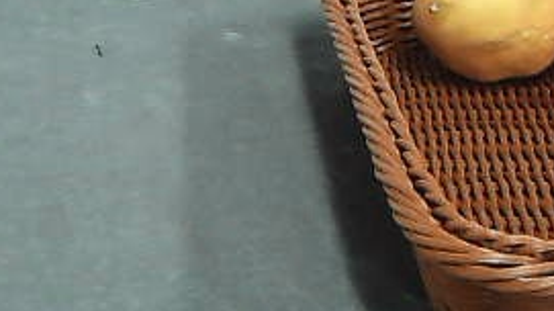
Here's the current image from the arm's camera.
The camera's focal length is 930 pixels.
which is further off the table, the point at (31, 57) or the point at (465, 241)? The point at (465, 241).
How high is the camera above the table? Roughly 21.4 centimeters.
